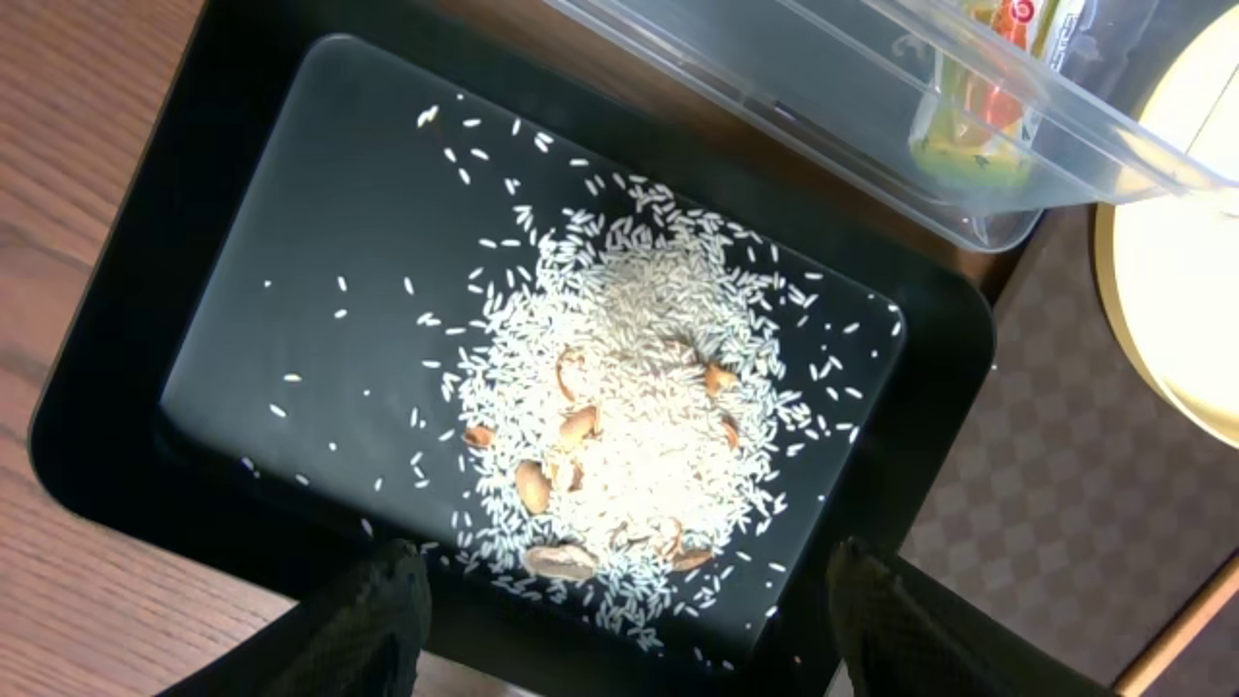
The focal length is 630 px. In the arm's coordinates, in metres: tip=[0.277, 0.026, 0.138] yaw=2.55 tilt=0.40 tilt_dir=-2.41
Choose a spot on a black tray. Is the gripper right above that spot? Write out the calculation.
Black tray: pixel (151, 494)
Going straight down, the gripper lands at: (583, 412)
Error right in the image ≈ -0.147 m
Error up in the image ≈ -0.024 m
Image right, in the arm's axes = (cos(yaw), sin(yaw)) = (cos(2.55), sin(2.55)) = (-0.830, 0.558)
Image up, in the arm's axes = (-sin(yaw), cos(yaw)) = (-0.558, -0.830)
Move = error right · image right + error up · image up = -0.147 · (-0.830, 0.558) + (-0.024) · (-0.558, -0.830) = (0.135, -0.062) m
Goal = tip + move = (0.277, 0.026) + (0.135, -0.062) = (0.412, -0.036) m
Distance to move = √(0.135² + (-0.062)²) = 0.149 m
Lined up (within 0.02 m)? 0.149 ≥ 0.02, so no
